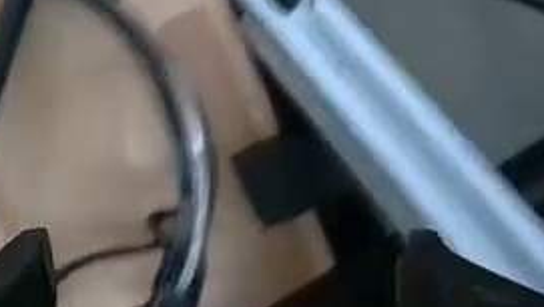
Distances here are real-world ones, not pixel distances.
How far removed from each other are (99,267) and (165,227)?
0.98 inches

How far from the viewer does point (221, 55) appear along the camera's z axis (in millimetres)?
203

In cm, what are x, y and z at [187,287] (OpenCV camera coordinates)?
(-2.1, 3.2, 15.6)

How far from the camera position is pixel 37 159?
0.183 m

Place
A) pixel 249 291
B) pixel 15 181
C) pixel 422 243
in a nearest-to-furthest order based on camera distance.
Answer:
pixel 422 243, pixel 15 181, pixel 249 291

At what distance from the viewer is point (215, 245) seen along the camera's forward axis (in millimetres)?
219

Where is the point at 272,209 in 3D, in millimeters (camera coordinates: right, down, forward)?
(-1, 19, 217)

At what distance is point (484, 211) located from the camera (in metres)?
0.169

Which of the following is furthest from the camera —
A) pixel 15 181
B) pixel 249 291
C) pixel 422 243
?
pixel 249 291

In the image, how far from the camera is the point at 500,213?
16.8 centimetres

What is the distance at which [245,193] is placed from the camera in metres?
0.215

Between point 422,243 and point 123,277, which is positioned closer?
point 422,243

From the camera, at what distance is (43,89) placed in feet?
0.587

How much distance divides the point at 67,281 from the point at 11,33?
3.12 inches

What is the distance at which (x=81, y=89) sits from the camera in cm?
18.4

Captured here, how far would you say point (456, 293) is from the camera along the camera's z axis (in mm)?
88

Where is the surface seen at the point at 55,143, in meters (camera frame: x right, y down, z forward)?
(-0.064, -0.003, 0.185)

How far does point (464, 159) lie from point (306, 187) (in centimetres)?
6.2

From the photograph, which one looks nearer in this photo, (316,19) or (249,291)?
(316,19)

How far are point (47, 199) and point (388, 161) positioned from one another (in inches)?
3.87
